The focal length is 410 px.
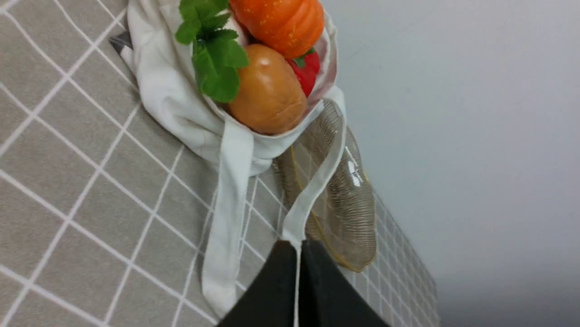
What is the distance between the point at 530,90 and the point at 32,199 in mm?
638

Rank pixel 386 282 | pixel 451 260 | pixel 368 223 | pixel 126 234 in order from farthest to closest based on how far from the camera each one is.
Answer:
pixel 451 260 → pixel 386 282 → pixel 368 223 → pixel 126 234

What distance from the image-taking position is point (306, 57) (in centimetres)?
39.5

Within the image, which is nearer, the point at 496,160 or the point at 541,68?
the point at 541,68

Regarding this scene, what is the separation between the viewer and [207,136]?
12.58 inches

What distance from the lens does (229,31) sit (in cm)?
28.5

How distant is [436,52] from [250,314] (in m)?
0.588

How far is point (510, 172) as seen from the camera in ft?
2.348

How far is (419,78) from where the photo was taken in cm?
62.0

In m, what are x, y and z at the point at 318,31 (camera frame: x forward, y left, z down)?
(0.330, -0.022, -0.110)

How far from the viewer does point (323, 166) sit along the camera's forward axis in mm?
388

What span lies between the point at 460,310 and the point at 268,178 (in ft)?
2.708

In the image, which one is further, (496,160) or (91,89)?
(496,160)

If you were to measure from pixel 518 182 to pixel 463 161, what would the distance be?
109mm

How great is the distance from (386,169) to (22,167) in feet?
2.064

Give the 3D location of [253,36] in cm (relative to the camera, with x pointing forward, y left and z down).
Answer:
(31.7, 2.9, -10.2)

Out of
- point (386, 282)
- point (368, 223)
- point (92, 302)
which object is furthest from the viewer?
point (386, 282)

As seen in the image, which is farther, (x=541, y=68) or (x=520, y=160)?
(x=520, y=160)

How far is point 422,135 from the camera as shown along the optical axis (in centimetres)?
69.1

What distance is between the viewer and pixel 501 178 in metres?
0.729

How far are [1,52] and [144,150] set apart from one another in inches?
3.96

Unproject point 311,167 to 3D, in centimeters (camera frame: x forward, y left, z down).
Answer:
(54.4, -2.6, -0.1)

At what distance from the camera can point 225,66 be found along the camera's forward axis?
27.8 cm
